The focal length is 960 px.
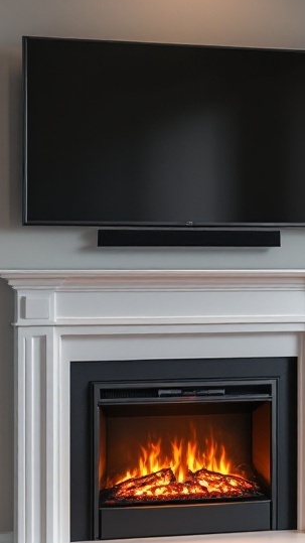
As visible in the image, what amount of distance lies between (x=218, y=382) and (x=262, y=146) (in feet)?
3.48

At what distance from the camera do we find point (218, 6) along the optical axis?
14.1 ft

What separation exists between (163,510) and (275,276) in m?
1.13

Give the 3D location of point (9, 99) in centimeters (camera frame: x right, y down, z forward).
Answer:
(-61, -73, 411)

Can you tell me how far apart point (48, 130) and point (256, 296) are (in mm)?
1151

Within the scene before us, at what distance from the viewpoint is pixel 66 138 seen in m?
4.07

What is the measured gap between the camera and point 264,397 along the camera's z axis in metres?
4.29

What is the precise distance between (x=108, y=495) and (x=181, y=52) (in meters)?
1.95

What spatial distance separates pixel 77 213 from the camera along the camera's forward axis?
4.06 meters

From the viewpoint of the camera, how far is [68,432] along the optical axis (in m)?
4.10

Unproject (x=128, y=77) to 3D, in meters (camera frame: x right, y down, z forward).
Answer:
(-0.10, -0.83, 4.13)

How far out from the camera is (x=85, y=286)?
407 cm

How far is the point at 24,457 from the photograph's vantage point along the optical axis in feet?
13.2

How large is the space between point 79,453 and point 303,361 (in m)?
1.08

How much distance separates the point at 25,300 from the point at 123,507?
99cm

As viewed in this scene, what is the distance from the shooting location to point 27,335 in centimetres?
402

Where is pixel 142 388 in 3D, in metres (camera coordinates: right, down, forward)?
(-0.04, 0.51, 4.18)

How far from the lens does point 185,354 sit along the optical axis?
4.21 m
